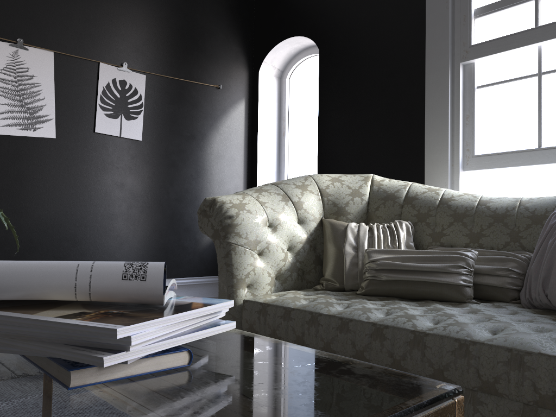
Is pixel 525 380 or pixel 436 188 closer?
pixel 525 380

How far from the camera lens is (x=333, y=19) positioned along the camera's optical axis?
4192 millimetres

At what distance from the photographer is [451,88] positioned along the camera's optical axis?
3.25 m

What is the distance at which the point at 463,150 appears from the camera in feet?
10.6

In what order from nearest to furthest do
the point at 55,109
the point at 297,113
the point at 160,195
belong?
the point at 55,109, the point at 160,195, the point at 297,113

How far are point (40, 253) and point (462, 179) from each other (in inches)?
120

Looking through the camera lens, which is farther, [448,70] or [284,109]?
[284,109]

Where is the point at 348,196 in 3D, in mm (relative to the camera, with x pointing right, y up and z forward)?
(424, 127, 2880)

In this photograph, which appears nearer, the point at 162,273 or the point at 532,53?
the point at 162,273

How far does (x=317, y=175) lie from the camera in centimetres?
299

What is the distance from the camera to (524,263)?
2183mm

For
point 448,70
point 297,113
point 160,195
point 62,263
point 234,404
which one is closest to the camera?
point 234,404

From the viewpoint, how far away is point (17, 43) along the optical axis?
3454mm

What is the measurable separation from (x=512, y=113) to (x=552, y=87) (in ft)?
0.84

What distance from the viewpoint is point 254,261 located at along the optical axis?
250 centimetres

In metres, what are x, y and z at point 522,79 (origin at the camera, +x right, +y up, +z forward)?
(1.51, 0.86, 2.98)

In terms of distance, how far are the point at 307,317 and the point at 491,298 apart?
86 centimetres

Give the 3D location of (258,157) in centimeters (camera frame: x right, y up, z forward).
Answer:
(-20, 61, 489)

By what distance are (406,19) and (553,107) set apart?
1.33 m

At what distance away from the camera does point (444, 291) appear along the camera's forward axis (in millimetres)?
2126

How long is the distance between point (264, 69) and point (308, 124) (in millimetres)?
741

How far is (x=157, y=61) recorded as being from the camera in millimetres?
4227

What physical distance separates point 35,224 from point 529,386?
333 centimetres
